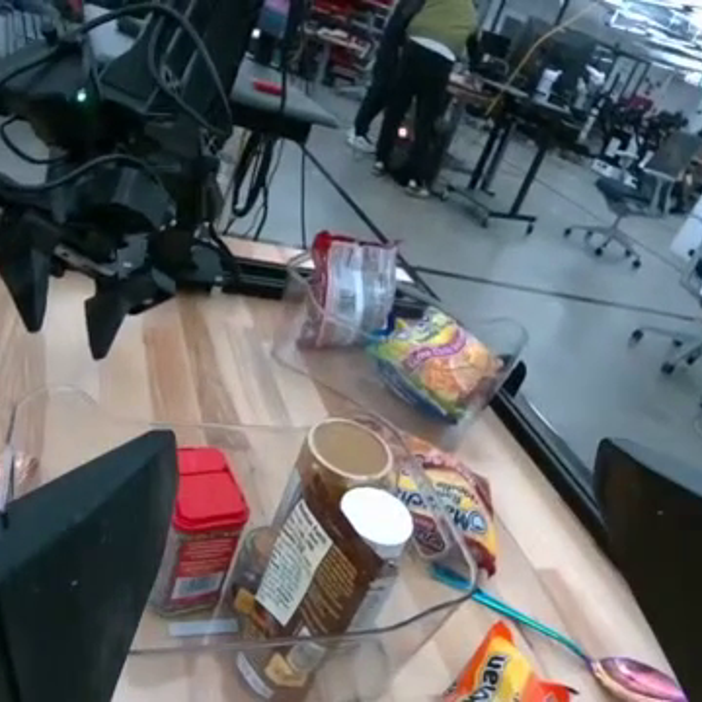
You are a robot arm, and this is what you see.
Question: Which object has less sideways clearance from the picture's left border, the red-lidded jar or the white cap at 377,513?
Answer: the red-lidded jar

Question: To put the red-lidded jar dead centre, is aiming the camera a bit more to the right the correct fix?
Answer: no

